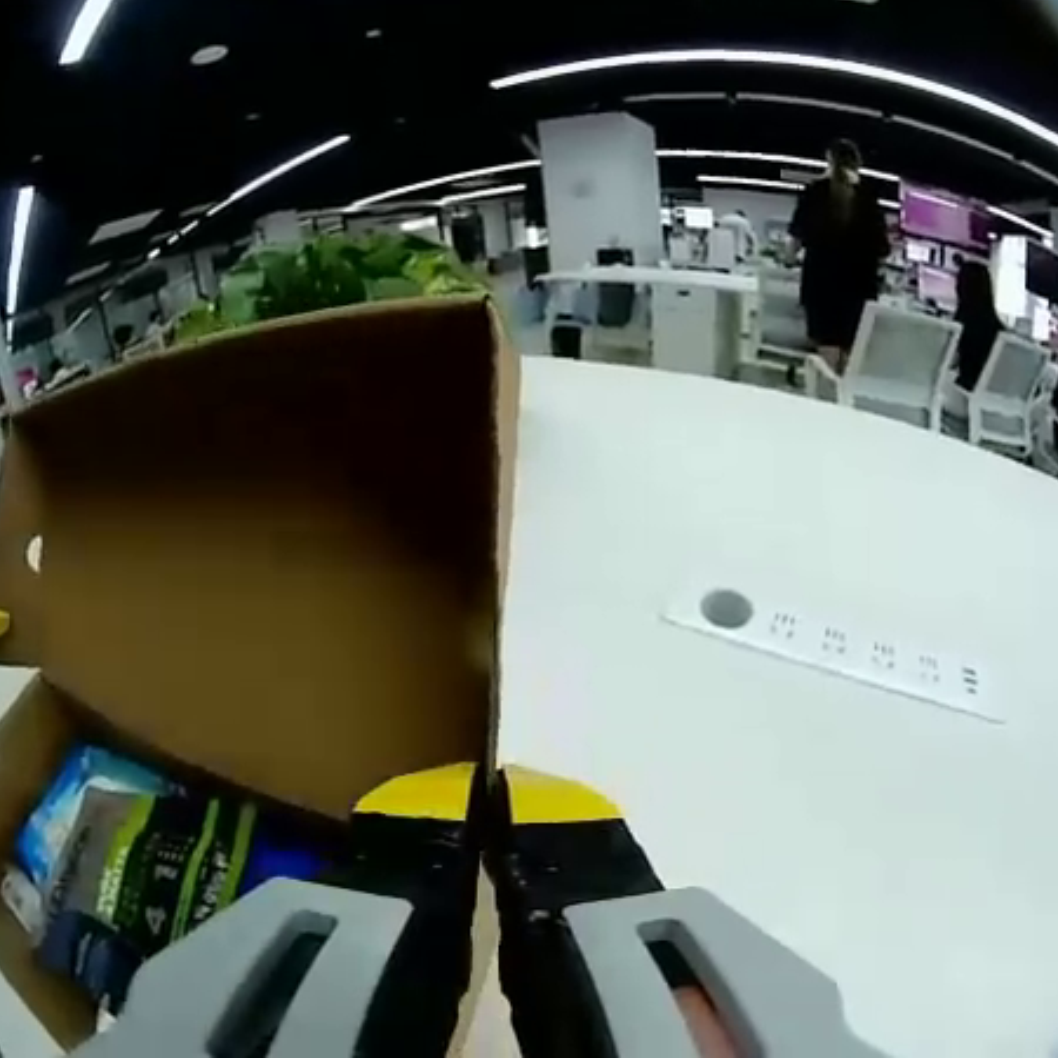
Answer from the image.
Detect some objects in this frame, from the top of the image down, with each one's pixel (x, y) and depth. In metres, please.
green leafy plant: [327, 271]; 0.415 m
white desk: [699, 320]; 2.506 m
black and green package: [172, 864]; 0.143 m

